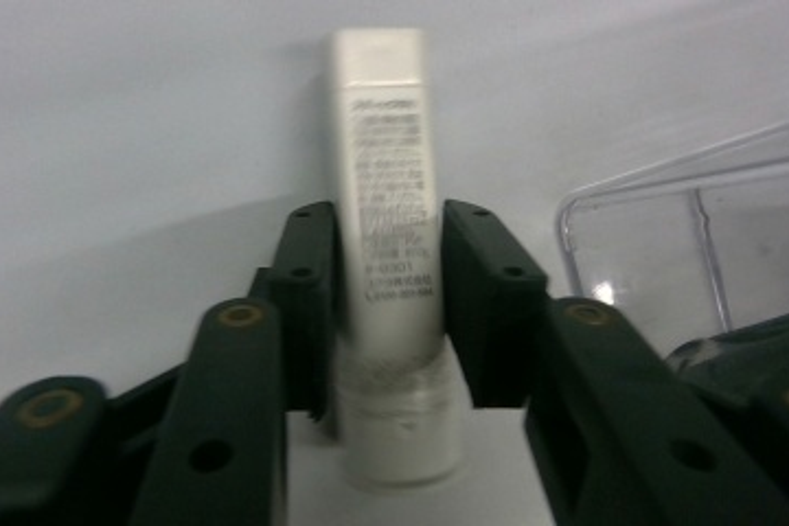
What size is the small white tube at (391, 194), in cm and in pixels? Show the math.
Real size: about 8.5 cm
Endpoints: (387, 30), (400, 488)
Size in the image = sqrt((400 - 387)^2 + (488 - 30)^2) = 458 px
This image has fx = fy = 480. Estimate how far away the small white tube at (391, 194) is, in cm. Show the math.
Distance from the camera = focal length * real size / size in the image = 480 * 8.5 / 458 = 8.9 cm
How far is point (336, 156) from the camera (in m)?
0.088
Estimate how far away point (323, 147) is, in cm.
10.8
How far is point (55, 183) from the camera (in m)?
0.097
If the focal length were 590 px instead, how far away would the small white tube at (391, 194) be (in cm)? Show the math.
Distance from the camera = focal length * real size / size in the image = 590 * 8.5 / 458 = 10.9 cm
